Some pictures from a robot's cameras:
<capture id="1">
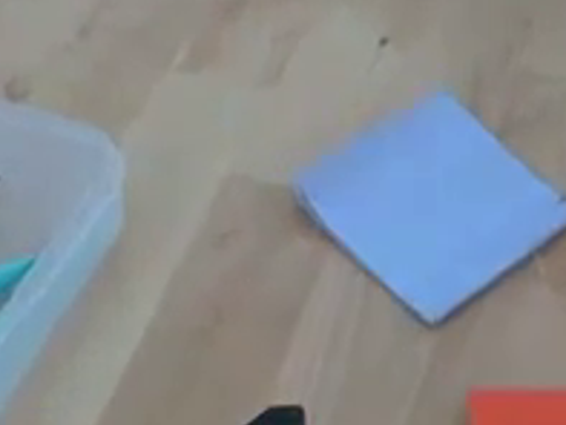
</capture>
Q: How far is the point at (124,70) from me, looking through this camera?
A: 40.2 cm
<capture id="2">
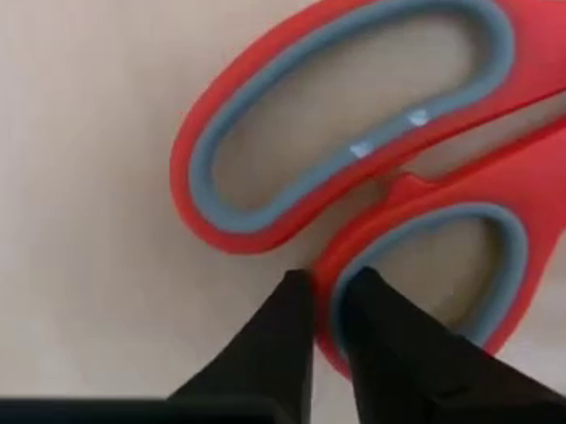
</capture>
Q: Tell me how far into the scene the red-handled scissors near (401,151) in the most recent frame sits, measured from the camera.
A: 9.6 cm
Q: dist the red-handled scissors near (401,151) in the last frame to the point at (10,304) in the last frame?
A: 8.6 cm
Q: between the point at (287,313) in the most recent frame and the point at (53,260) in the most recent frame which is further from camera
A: the point at (53,260) in the most recent frame
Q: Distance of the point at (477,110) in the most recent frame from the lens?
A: 9.4 cm
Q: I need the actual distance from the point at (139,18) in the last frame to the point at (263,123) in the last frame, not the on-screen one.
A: 3.0 cm
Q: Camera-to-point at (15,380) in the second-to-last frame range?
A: 29.7 cm
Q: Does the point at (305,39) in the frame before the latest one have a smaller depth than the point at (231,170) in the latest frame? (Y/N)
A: N
